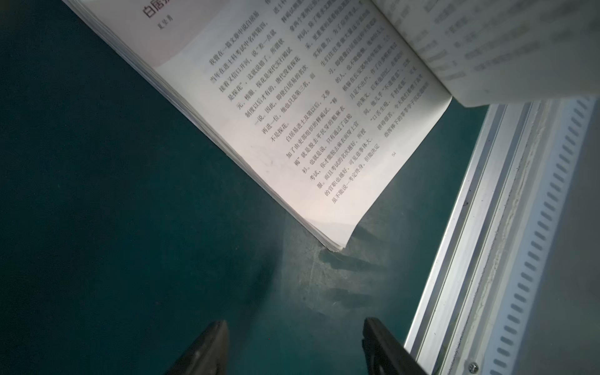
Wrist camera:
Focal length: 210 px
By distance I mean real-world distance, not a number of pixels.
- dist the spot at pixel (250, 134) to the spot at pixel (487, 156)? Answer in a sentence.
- Going straight from the spot at pixel (250, 134) to the spot at pixel (487, 156) covers 0.232 m.
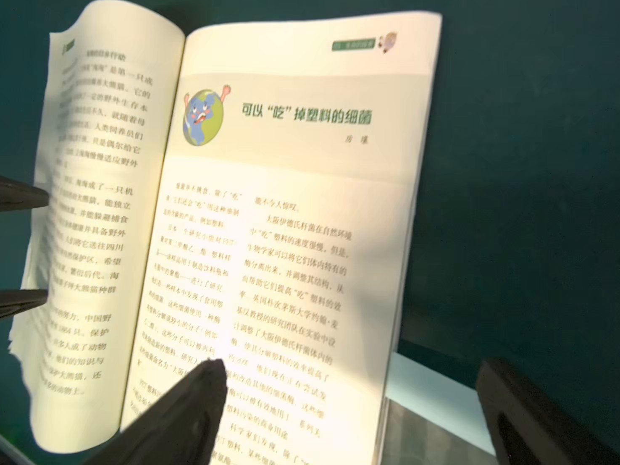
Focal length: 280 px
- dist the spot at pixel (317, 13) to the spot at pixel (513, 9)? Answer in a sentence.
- Going straight from the spot at pixel (317, 13) to the spot at pixel (513, 9) covers 0.104 m.
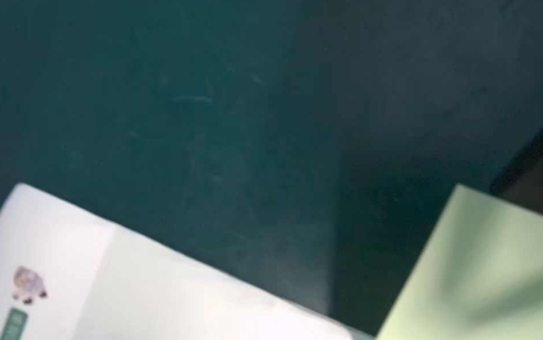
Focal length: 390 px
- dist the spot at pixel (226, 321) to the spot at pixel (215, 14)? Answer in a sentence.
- Going straight from the spot at pixel (226, 321) to the spot at pixel (215, 14) covers 0.087 m.
